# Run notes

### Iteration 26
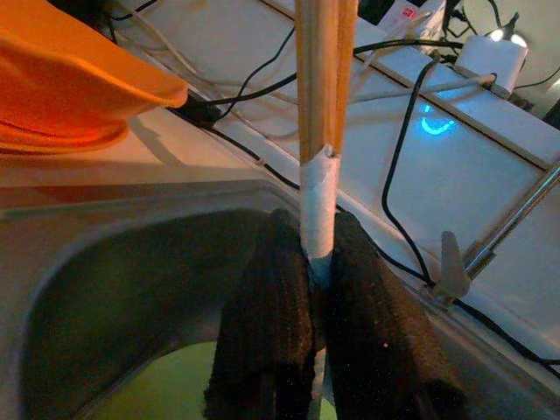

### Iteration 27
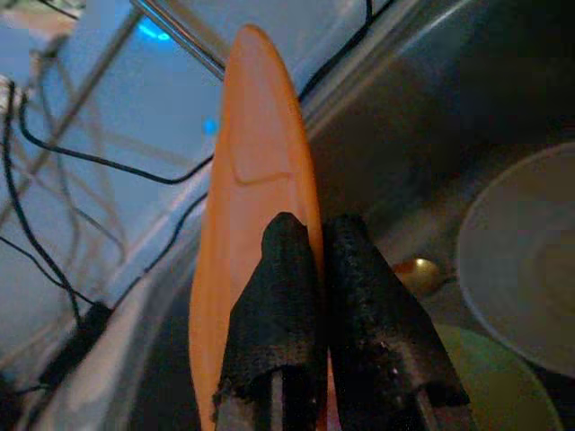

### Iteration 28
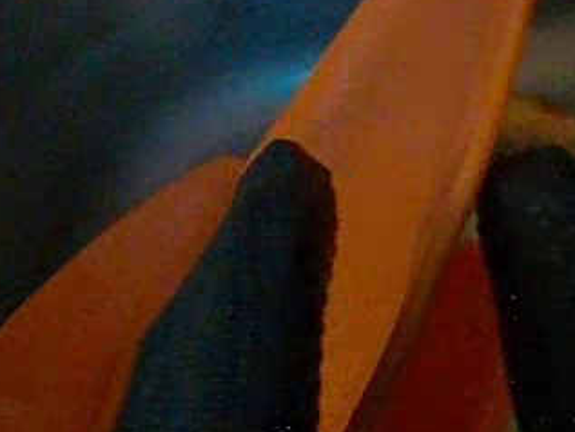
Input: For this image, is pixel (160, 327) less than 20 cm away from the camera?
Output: Yes.
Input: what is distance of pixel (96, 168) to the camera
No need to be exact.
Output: About 35 cm.
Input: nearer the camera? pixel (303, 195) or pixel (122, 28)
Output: Pixel (303, 195).
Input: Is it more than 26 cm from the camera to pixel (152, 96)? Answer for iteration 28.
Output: Yes.
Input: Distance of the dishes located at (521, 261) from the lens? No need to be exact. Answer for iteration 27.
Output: About 30 cm.
